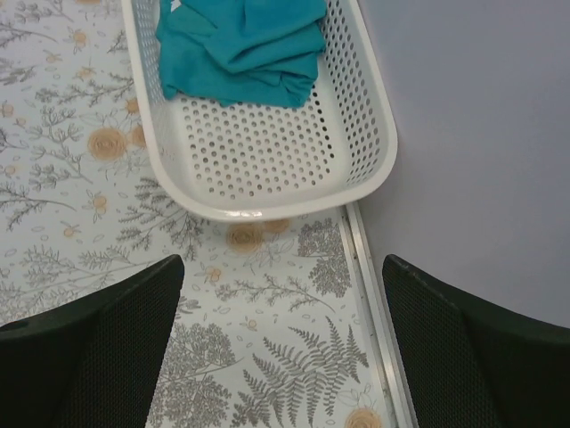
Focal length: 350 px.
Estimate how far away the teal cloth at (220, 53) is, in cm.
40.7
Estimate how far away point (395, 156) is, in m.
0.347
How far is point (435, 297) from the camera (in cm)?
9.6
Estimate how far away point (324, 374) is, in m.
0.370
